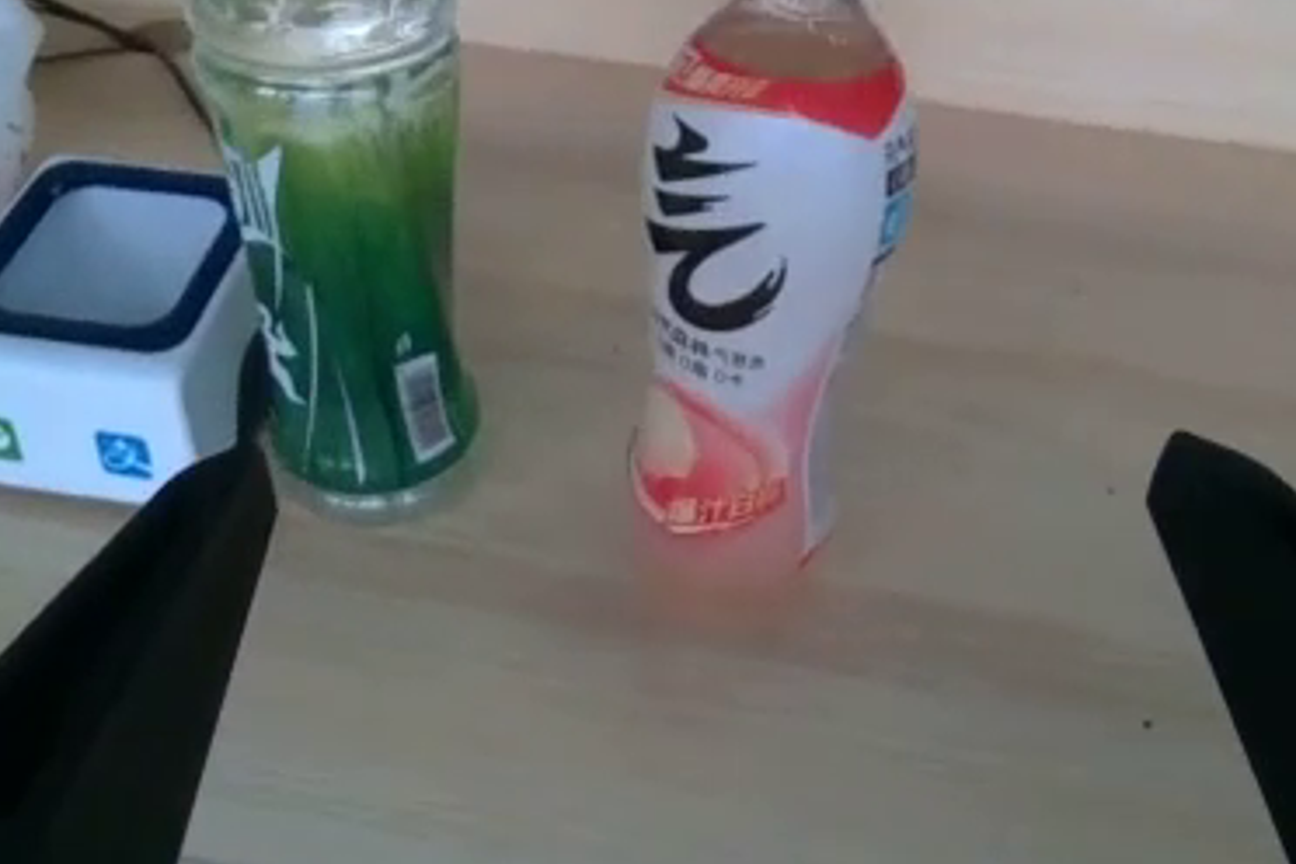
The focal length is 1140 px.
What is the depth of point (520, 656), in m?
0.356
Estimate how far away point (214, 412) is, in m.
0.375
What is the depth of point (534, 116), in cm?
60.5
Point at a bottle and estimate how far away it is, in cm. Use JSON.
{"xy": [775, 162], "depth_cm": 25.4}
